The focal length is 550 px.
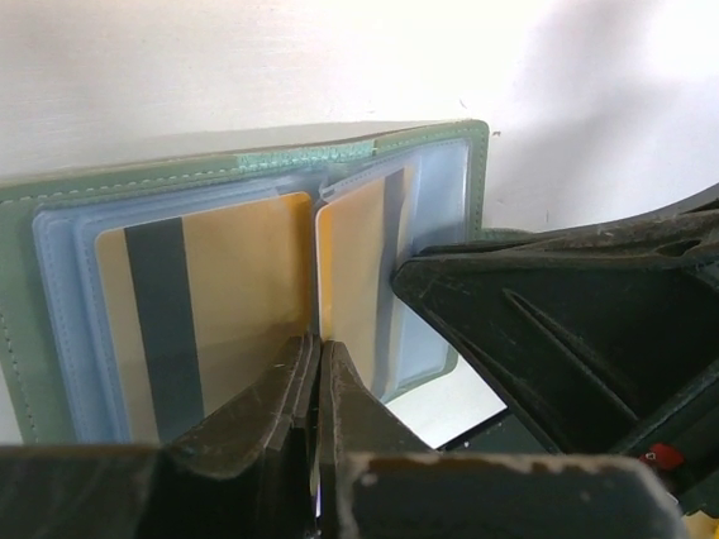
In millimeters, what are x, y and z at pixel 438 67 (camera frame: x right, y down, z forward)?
(24, -62, 172)

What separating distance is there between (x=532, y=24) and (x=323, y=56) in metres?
0.085

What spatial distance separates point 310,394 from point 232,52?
0.084 metres

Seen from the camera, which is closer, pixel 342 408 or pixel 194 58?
pixel 342 408

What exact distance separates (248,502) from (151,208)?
10.2 cm

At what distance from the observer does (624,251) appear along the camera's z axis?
150 millimetres

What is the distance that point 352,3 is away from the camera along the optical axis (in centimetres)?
14.6

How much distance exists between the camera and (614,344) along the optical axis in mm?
148

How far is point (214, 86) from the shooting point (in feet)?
0.434

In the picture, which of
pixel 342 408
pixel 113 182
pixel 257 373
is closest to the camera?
pixel 342 408

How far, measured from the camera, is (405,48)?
0.532 feet

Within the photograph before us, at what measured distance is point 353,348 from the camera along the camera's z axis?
0.531 feet

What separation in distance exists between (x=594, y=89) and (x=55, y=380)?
0.714ft

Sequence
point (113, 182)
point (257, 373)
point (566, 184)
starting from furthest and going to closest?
point (566, 184), point (257, 373), point (113, 182)

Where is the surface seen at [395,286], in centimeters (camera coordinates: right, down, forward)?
(1.1, 0.6, 17.6)

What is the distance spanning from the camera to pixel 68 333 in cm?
12.9

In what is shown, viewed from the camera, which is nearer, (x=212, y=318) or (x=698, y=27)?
(x=212, y=318)

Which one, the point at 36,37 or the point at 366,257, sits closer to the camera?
the point at 36,37

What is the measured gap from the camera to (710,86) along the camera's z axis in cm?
28.2

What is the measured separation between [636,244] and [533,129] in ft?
0.247

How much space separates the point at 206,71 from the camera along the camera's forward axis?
130mm

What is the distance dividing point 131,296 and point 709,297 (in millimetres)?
141

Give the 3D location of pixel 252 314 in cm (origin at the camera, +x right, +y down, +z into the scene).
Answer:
(-2.9, 1.2, 14.7)
